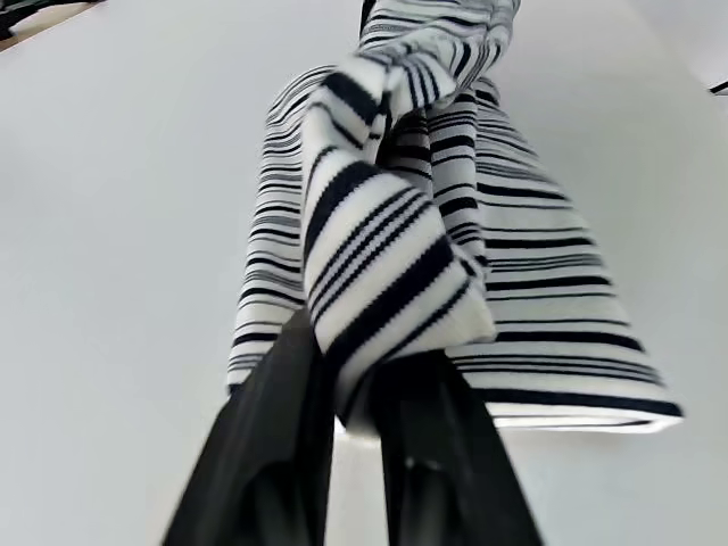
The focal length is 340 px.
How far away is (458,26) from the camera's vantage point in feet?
0.416

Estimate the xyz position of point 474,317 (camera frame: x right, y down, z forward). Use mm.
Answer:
(19, 5, 62)

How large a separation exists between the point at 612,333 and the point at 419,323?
0.095 metres

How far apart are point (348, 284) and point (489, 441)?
0.118 ft

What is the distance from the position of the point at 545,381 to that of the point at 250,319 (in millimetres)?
98

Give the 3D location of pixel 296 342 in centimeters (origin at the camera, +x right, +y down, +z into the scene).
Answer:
(-1.3, 1.0, 6.5)

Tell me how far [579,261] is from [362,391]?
11.3 cm

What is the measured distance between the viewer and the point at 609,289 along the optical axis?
13.2 cm

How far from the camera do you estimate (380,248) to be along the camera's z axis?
0.061m

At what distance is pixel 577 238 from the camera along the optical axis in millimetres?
140

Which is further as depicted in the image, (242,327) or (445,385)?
(242,327)

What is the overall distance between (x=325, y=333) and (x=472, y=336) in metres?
0.027

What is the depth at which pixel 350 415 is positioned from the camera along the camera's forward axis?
64mm

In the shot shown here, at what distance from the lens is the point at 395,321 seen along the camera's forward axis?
61mm

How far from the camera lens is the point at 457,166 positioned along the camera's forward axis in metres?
0.125

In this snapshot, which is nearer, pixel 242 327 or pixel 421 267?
pixel 421 267

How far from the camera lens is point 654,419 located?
0.110 metres

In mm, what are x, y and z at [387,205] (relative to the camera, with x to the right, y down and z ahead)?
(4, -16, 62)

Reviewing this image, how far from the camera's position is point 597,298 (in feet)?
0.410

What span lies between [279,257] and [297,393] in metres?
0.080
